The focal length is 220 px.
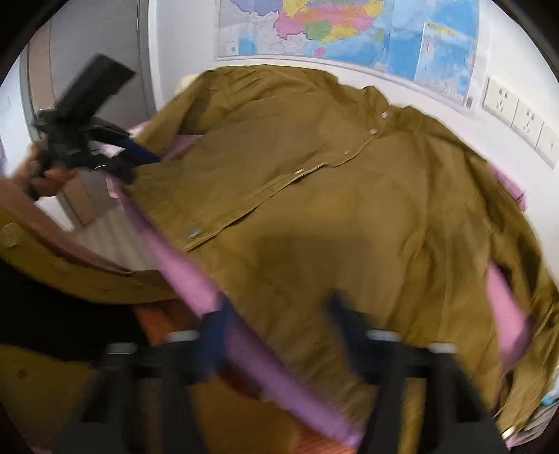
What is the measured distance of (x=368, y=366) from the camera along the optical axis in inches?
2.45

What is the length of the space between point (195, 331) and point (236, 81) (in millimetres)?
449

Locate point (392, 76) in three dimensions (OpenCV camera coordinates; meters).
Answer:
(0.254, -0.368, 0.335)

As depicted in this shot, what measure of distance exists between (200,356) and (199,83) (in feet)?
1.635

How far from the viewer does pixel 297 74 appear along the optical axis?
12.68 inches

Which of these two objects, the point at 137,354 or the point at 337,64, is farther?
the point at 337,64

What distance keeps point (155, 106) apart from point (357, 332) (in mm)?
1596

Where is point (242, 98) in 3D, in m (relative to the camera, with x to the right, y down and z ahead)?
(-0.075, -0.275, 0.352)

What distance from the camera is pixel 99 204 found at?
1.015 metres

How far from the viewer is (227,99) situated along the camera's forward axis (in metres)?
0.357

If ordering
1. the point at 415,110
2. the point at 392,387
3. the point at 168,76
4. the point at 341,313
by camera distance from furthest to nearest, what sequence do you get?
the point at 168,76, the point at 415,110, the point at 341,313, the point at 392,387

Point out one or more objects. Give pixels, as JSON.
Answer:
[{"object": "wall map", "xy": [349, 31]}]

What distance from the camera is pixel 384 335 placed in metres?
0.071

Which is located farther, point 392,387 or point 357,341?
point 357,341

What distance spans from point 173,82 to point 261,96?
0.928 metres

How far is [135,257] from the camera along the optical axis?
2.843 ft

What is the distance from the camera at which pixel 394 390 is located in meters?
0.043

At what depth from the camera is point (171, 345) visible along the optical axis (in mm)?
64
